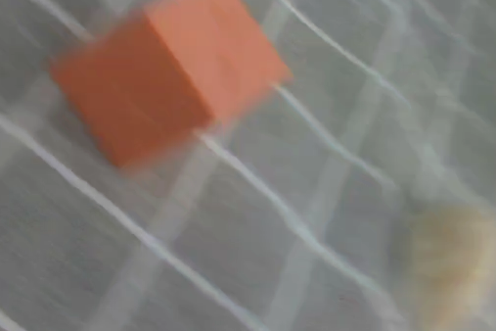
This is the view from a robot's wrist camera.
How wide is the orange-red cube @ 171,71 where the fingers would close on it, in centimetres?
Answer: I'd estimate 3.1 centimetres.
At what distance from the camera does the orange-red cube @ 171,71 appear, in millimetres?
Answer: Looks like 200 millimetres.
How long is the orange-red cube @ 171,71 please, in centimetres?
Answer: I make the orange-red cube @ 171,71 about 4.9 centimetres.
